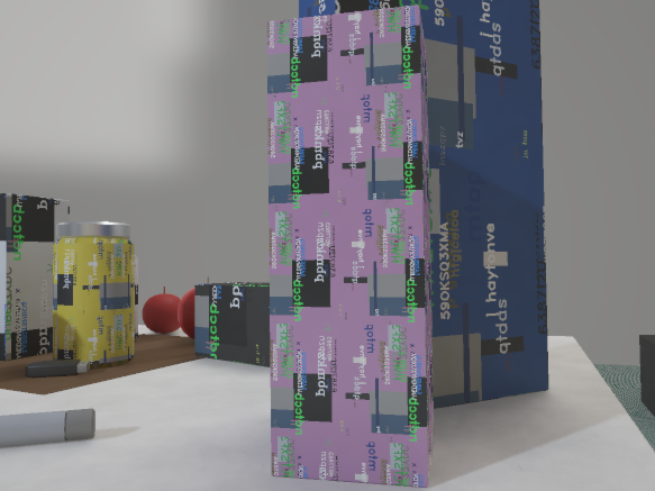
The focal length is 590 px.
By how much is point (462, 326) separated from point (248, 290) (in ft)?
0.765

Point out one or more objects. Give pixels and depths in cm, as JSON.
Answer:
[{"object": "jar", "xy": [93, 293], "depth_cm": 54.2}, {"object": "box", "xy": [349, 248], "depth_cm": 26.3}, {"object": "plug", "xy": [56, 367], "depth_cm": 50.9}]

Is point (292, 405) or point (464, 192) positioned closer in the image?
point (292, 405)

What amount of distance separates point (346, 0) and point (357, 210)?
0.559 ft

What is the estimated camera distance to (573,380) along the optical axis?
0.478 meters

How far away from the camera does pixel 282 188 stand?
0.271 metres

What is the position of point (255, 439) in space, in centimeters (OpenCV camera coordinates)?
(-4.0, 10.7, 32.5)

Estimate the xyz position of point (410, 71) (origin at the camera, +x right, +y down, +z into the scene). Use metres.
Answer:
(0.036, -0.076, 0.259)

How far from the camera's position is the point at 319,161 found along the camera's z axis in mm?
267

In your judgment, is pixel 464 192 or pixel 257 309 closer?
pixel 464 192

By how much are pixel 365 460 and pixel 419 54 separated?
0.179 meters

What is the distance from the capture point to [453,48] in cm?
40.6

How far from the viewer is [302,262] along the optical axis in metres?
0.268

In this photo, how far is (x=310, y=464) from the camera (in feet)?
0.868

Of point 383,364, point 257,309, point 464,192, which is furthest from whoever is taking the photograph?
point 257,309

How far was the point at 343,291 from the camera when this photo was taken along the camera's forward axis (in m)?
0.263

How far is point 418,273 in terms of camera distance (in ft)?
0.842

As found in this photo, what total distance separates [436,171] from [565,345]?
0.374 metres
